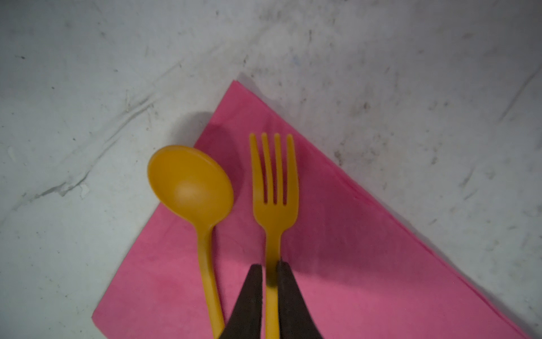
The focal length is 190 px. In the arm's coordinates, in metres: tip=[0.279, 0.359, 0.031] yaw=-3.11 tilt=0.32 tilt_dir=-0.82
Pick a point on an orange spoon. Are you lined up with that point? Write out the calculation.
Orange spoon: at (191, 181)
Going straight down, the gripper lands at: (266, 269)
Error right in the image: about -0.034 m
Error up in the image: about 0.044 m
Image right, in the arm's axes = (cos(yaw), sin(yaw)) = (cos(-3.11), sin(-3.11)) = (-1.000, -0.032)
Image up, in the arm's axes = (-sin(yaw), cos(yaw)) = (0.032, -1.000)
Move = error right * image right + error up * image up = -0.034 * (-1.000, -0.032) + 0.044 * (0.032, -1.000) = (0.035, -0.043) m
New position = tip + move = (0.279, 0.359) + (0.035, -0.043) = (0.314, 0.316) m
Length of the move = sqrt(0.035^2 + (-0.043)^2) = 0.055 m
Lined up (within 0.02 m)? 0.055 >= 0.02, so no
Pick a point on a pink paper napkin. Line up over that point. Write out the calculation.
Pink paper napkin: at (352, 278)
Going straight down, the gripper lands at: (266, 269)
Error right in the image: about 0.043 m
Error up in the image: about -0.004 m
Image right, in the arm's axes = (cos(yaw), sin(yaw)) = (cos(-3.11), sin(-3.11)) = (-1.000, -0.032)
Image up, in the arm's axes = (-sin(yaw), cos(yaw)) = (0.032, -1.000)
Move = error right * image right + error up * image up = 0.043 * (-1.000, -0.032) + (-0.004) * (0.032, -1.000) = (-0.043, 0.003) m
New position = tip + move = (0.279, 0.359) + (-0.043, 0.003) = (0.236, 0.362) m
Length of the move = sqrt((-0.043)^2 + 0.003^2) = 0.043 m
Lined up to begin with (within 0.02 m)? 0.043 >= 0.02, so no
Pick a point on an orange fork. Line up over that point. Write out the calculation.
Orange fork: at (275, 205)
Going straight down, the gripper lands at: (266, 269)
Error right in the image: about 0.004 m
Error up in the image: about 0.032 m
Image right, in the arm's axes = (cos(yaw), sin(yaw)) = (cos(-3.11), sin(-3.11)) = (-1.000, -0.032)
Image up, in the arm's axes = (-sin(yaw), cos(yaw)) = (0.032, -1.000)
Move = error right * image right + error up * image up = 0.004 * (-1.000, -0.032) + 0.032 * (0.032, -1.000) = (-0.003, -0.032) m
New position = tip + move = (0.279, 0.359) + (-0.003, -0.032) = (0.276, 0.327) m
Length of the move = sqrt((-0.003)^2 + (-0.032)^2) = 0.032 m
Lined up to begin with (within 0.02 m)? 0.032 >= 0.02, so no
